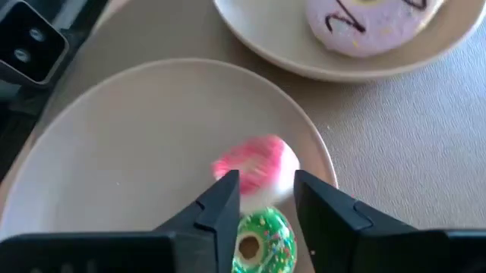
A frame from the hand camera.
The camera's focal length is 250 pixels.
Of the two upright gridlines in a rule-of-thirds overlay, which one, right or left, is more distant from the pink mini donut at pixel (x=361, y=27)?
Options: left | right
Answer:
left
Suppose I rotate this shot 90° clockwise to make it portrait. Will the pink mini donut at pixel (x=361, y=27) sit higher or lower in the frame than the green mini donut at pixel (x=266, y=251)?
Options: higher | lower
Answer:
lower
